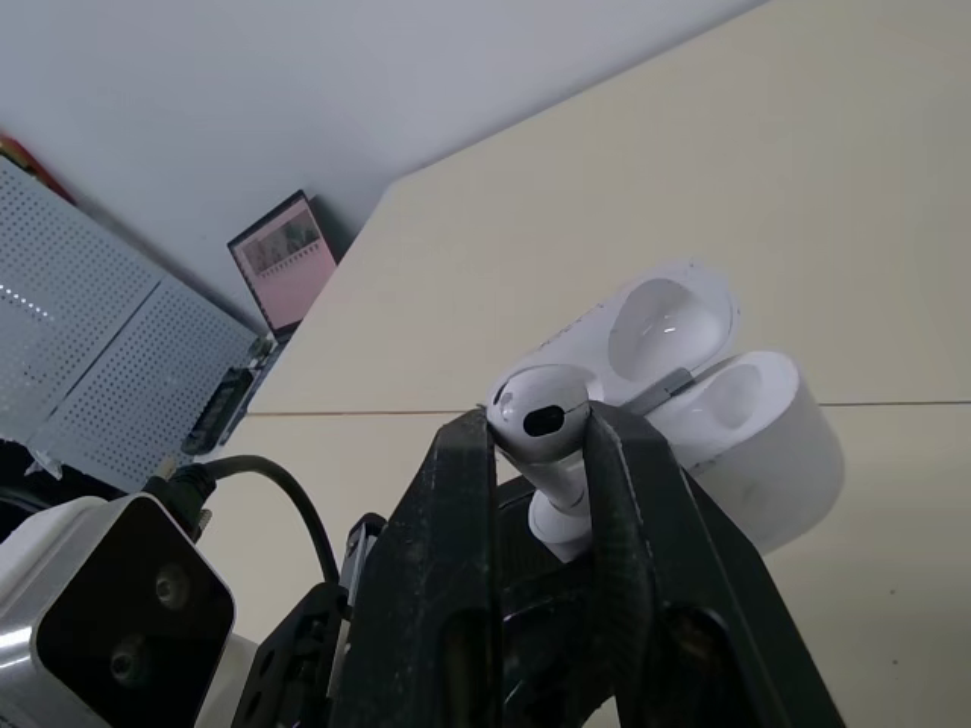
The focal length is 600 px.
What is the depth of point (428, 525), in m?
0.068
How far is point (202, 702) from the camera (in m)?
0.130
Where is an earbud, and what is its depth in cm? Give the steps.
Pixel: (537, 413)
Endpoints: (487, 414), (587, 414)
Size in pixels = 587 - 487 = 100 px
True size ≈ 1.6 cm
Depth = focal length * true size / size in pixels = 600 * 1.6 / 100 = 9.6 cm
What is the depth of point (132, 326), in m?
1.351
